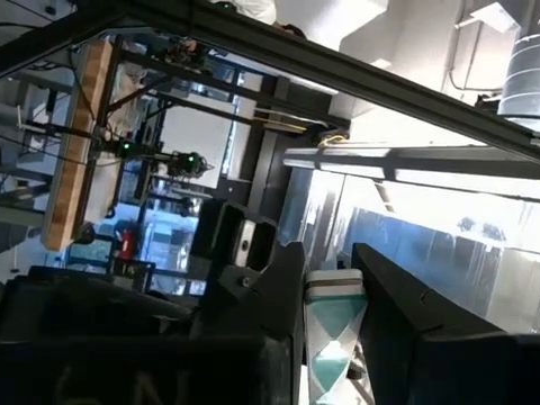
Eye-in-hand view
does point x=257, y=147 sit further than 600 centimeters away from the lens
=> no
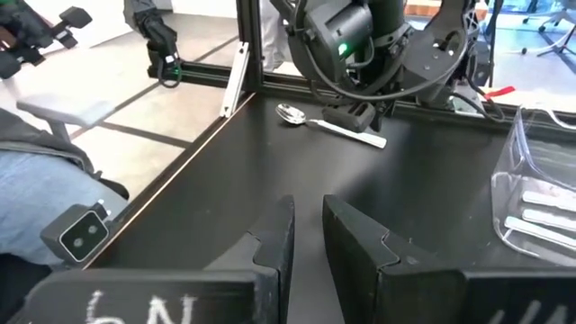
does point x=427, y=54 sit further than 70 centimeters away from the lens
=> no
